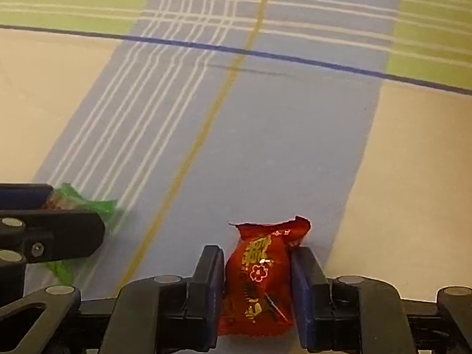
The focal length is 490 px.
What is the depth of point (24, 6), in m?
0.32
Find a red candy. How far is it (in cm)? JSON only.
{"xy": [261, 278], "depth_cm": 13.2}
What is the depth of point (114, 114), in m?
0.24
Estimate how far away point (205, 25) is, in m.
0.26
